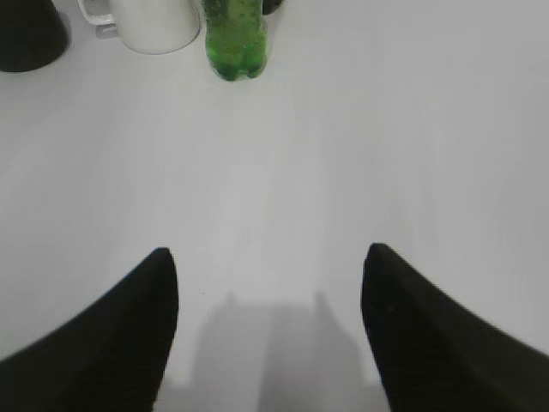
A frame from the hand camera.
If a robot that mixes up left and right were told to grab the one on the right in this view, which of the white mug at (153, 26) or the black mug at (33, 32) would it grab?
the black mug
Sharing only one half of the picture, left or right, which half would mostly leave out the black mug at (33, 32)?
right
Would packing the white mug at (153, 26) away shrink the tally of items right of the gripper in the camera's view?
no
